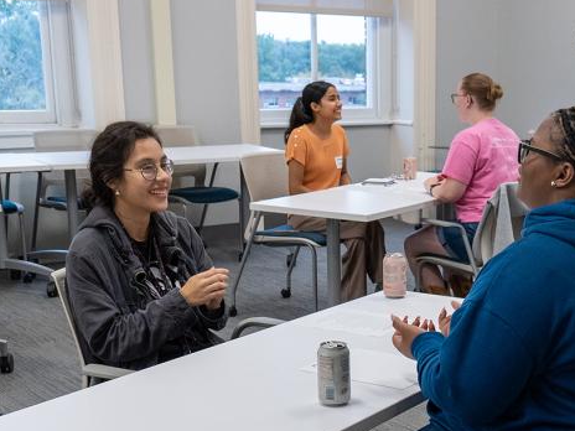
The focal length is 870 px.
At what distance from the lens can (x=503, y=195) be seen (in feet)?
11.8

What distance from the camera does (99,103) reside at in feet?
20.5

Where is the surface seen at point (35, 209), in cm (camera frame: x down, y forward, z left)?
(-3, 604, 169)

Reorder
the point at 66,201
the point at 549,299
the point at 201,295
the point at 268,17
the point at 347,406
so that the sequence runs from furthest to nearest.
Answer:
the point at 268,17
the point at 66,201
the point at 201,295
the point at 347,406
the point at 549,299

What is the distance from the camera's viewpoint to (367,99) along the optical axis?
781cm

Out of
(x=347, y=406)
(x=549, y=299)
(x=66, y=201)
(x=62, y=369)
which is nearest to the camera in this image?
(x=549, y=299)

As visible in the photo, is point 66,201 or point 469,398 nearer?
point 469,398

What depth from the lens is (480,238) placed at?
3.77m

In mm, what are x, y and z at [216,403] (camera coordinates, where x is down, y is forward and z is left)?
(353, 1644, 134)

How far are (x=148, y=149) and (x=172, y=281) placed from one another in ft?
1.17

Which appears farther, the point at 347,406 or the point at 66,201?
the point at 66,201

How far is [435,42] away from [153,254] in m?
5.66

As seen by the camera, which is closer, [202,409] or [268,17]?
[202,409]

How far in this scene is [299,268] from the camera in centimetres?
588

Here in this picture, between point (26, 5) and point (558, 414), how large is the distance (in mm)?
5713

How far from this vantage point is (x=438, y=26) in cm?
756

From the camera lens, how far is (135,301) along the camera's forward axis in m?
2.22

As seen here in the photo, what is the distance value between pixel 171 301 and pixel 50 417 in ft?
1.70

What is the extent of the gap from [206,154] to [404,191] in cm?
181

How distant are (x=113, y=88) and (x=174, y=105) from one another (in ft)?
1.53

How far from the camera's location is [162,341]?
2.06 metres

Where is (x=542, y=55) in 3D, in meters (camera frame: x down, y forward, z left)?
(-1.37, 7.39, -2.17)

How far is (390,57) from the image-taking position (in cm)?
776
